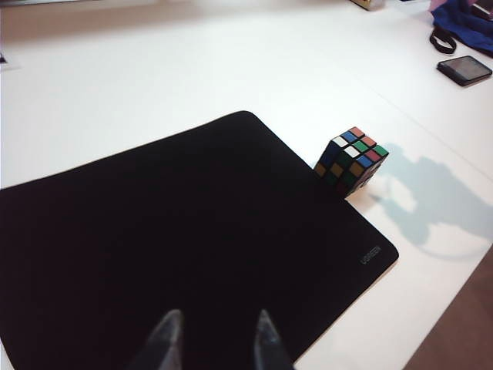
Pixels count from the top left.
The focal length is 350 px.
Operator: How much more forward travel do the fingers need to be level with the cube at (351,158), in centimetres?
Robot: roughly 31.6 cm
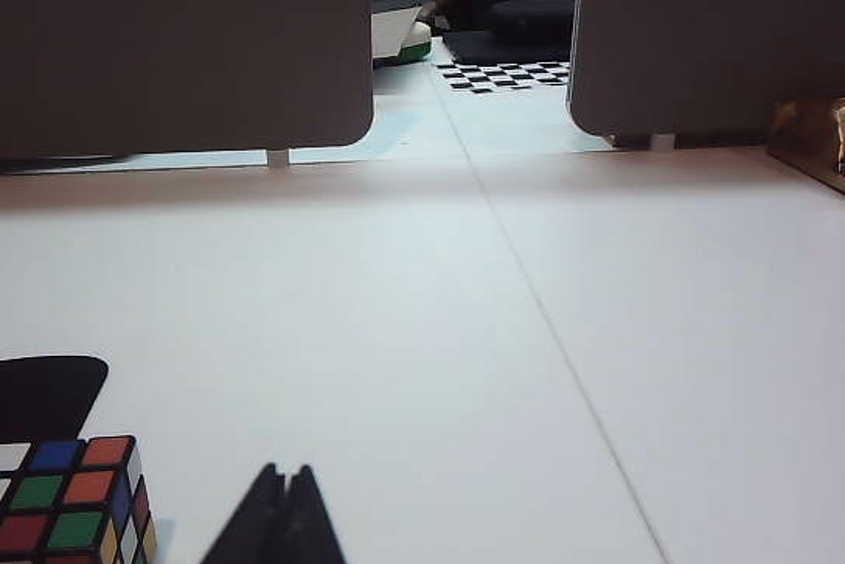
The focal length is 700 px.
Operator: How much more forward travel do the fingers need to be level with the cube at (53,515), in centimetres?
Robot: roughly 9.2 cm
